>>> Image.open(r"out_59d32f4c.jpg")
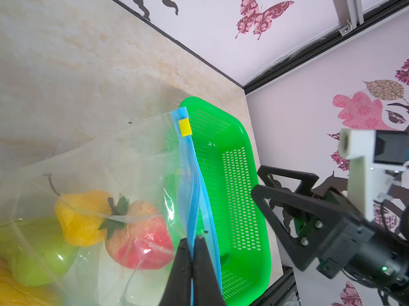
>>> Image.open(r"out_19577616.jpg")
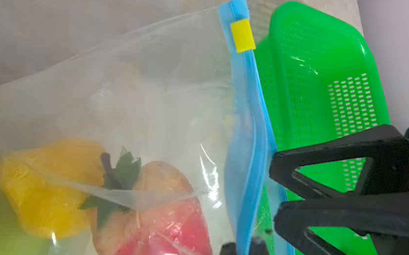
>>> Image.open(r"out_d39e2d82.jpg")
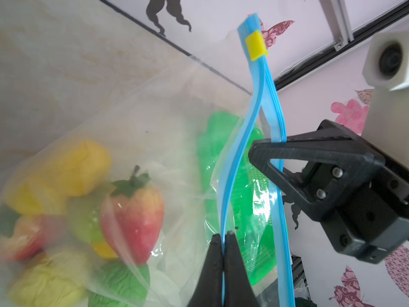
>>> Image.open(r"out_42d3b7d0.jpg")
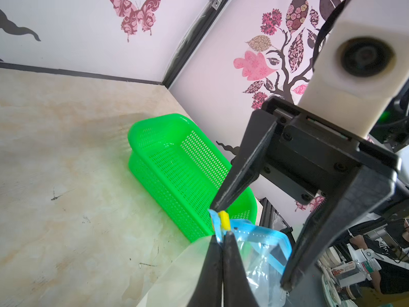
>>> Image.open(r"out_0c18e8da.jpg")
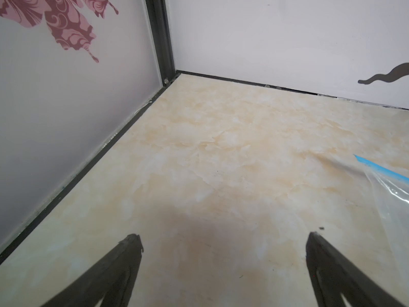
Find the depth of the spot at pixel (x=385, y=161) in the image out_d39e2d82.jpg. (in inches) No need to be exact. 4
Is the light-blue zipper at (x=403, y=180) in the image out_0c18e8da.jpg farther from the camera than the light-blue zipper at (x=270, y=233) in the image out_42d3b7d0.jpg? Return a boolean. True
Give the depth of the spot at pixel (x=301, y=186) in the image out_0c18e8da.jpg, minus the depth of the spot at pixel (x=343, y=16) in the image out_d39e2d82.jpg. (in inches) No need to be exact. -11
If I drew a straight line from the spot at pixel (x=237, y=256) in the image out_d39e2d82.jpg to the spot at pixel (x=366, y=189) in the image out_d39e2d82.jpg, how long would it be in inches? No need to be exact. 4
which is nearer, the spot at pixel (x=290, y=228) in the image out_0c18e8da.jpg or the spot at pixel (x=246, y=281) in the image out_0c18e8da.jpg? spot at pixel (x=246, y=281) in the image out_0c18e8da.jpg
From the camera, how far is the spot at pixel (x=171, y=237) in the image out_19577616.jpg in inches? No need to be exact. 8
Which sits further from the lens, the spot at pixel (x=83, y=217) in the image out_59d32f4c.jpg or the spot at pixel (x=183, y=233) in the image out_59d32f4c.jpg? spot at pixel (x=83, y=217) in the image out_59d32f4c.jpg
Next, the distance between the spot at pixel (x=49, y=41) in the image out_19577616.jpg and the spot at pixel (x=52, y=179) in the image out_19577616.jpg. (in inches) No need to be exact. 6
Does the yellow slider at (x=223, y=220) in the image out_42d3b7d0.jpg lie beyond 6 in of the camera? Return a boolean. False
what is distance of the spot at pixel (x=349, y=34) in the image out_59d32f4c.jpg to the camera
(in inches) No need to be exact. 26
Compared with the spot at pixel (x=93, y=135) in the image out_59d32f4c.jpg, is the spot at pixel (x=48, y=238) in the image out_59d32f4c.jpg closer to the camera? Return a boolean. True
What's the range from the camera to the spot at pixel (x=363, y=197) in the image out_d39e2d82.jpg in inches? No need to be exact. 4
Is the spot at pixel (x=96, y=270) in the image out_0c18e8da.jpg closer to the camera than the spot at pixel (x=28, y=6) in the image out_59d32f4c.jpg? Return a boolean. True
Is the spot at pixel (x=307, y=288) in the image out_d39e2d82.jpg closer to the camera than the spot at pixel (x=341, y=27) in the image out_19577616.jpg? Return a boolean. False
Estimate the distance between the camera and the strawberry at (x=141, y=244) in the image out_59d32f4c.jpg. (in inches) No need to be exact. 7
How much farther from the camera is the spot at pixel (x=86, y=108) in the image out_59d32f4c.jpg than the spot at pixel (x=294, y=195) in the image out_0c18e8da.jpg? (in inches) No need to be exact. 4
